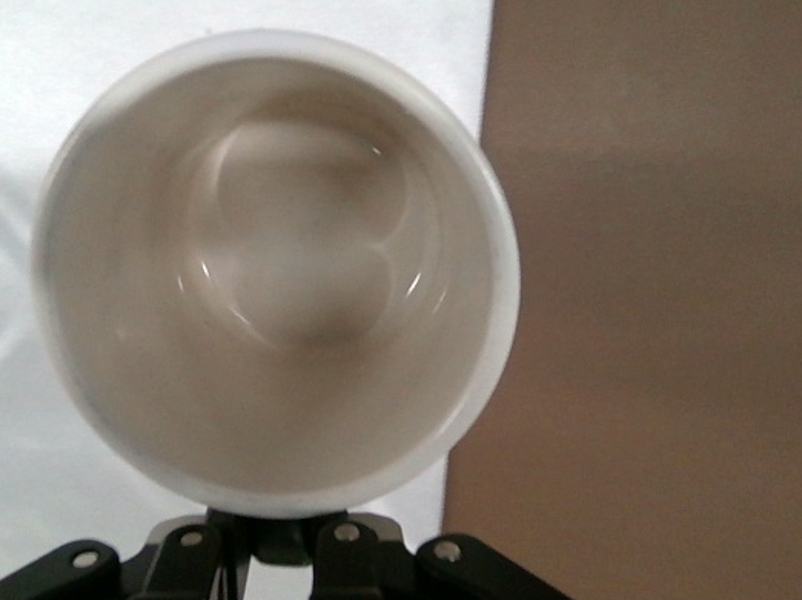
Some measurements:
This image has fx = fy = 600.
is the cup at <277, 275> over 5 inches wide
Answer in JSON. -> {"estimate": false}
Estimate depth: the cup at <277, 275>. In inches, please. Answer in JSON. -> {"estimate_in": 7.4}
